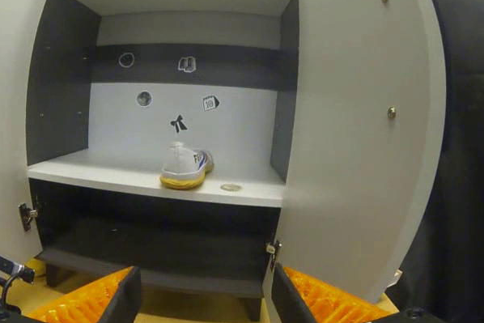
### For a 2 in opening, is the shoe at pixel [189, 163] narrow enough?
No.

### Give me the depth of the shoe at pixel [189, 163]. Report lengths in inches.
15.1

